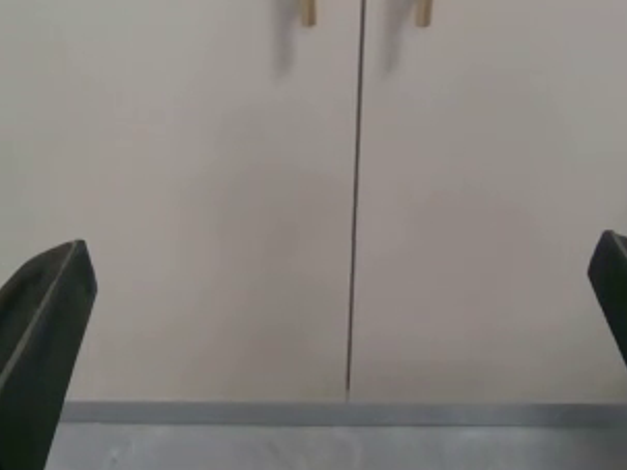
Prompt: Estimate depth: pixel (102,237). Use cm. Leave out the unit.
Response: 63.4

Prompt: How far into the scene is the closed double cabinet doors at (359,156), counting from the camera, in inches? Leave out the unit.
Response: 22.9

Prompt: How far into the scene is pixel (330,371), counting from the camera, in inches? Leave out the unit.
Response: 29.4

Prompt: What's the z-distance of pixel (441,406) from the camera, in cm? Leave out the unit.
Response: 83.9

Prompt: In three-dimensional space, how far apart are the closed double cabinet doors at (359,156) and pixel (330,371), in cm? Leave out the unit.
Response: 27.6

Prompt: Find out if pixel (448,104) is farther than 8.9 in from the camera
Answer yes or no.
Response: yes

